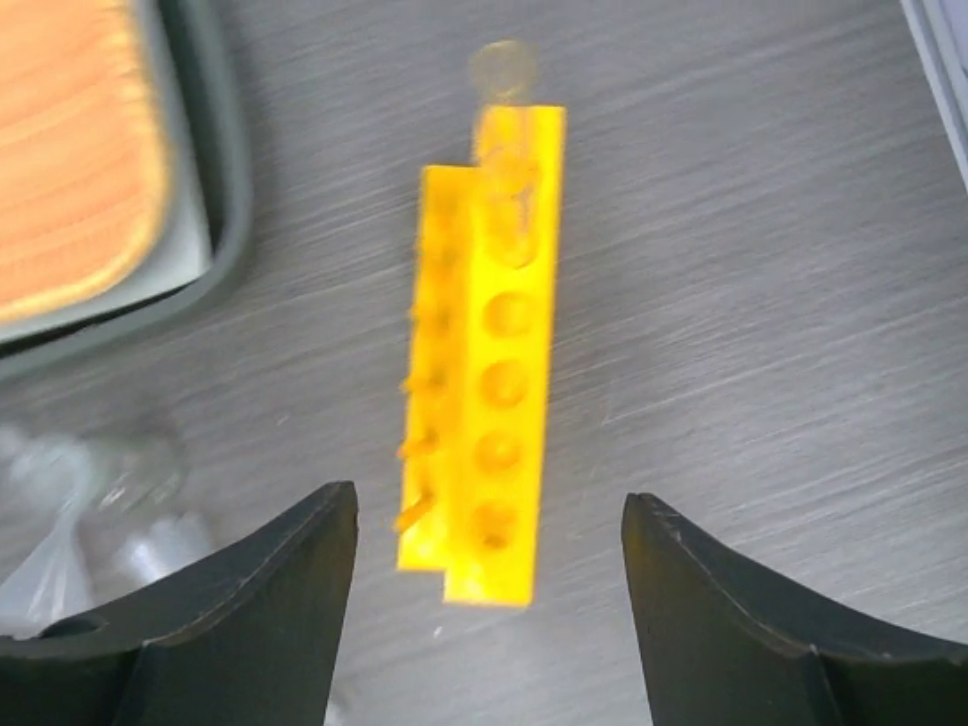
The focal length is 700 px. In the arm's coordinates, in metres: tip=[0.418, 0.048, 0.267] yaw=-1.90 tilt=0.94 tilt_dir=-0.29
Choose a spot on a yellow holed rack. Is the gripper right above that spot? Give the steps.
Yellow holed rack: at (470, 452)
Going straight down, the gripper lands at: (510, 489)
Gap right in the picture ≈ -0.018 m
Gap up in the picture ≈ 0.016 m
Picture right, in the arm's axes = (cos(yaw), sin(yaw)) = (cos(-1.90), sin(-1.90)) = (-0.323, -0.946)
Picture up, in the arm's axes = (-sin(yaw), cos(yaw)) = (0.946, -0.323)
Move = gap right × picture right + gap up × picture up = -0.018 × (-0.323, -0.946) + 0.016 × (0.946, -0.323) = (0.021, 0.012) m
New position = tip + move = (0.418, 0.048) + (0.021, 0.012) = (0.439, 0.060) m
Distance to move = √(0.021² + 0.012²) = 0.024 m
Lined up (within 0.02 m)? 0.024 ≥ 0.02, so no
